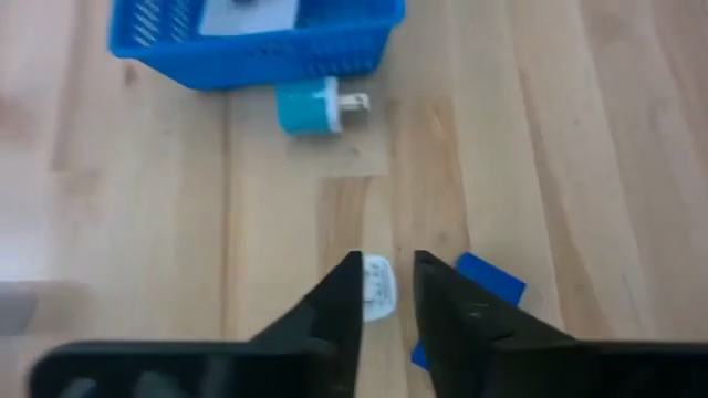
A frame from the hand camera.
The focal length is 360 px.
Pulling the blue digital timer at pixel (487, 276) toward the side edge of the photo it's farthest from: left or right?
left
A person stands in front of the camera, facing it. Which of their hands, right or left, is farther from the blue digital timer at pixel (487, 276)?
right
In top-left-origin pixel coordinates, would checking whether the y of the white adapter at pixel (377, 290) exceeds the y of the cyan adapter at pixel (310, 108) return true?
yes
